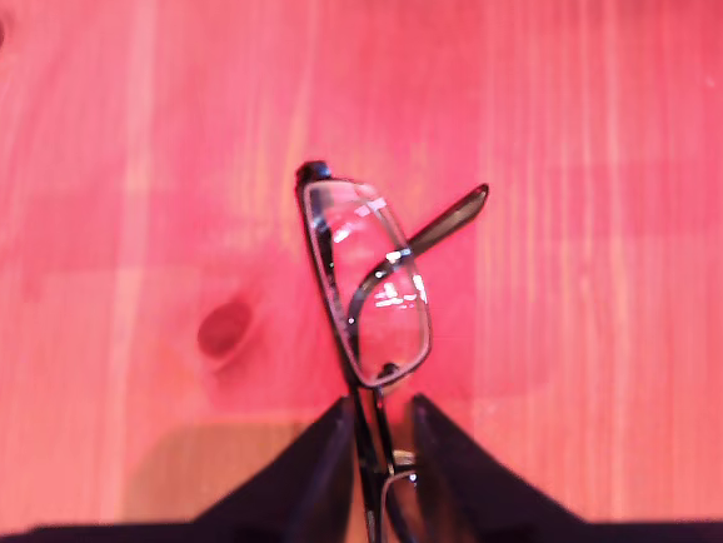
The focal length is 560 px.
(1) Distance of the table at (604, 233) from camera < 400mm?
Solution: Yes
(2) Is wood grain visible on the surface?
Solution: Yes, it is visible.
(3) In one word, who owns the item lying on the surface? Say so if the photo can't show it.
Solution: Unknown
(4) Let me know the depth of the surface at (334, 428). Answer in millimetres. Reply in plain English.
Solution: Around 111mm.
(5) Tell me the distance from the viewpoint to the surface at (73, 20). Answer in millimetres. Reply in plain English.
Solution: It's roughly 155mm from the lens.
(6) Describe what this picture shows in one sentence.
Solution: A pair of dark-framed eyeglasses lies on a pinkish-red wooden surface, with the dark jaws of a gripper at the bottom of the view.
